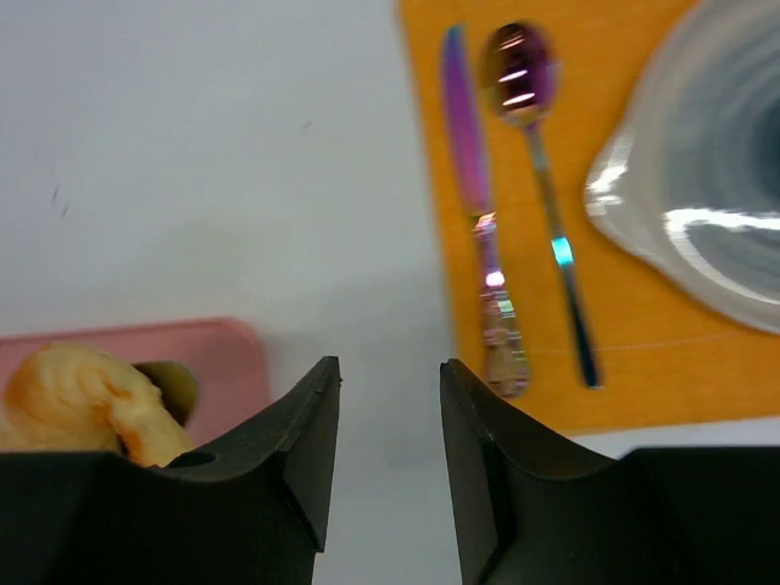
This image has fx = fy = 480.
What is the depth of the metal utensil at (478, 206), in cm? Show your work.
Physical size ≈ 22.8 cm
Endpoints: (449, 29), (511, 397)
Size in pixels = √((511 − 449)² + (397 − 29)²) = 373 px
Distance = focal length × physical size ÷ size in pixels = 480 × 22.8 ÷ 373 = 29.3 cm
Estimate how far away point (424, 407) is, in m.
0.308
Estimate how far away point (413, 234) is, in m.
0.304
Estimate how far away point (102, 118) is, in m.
0.372
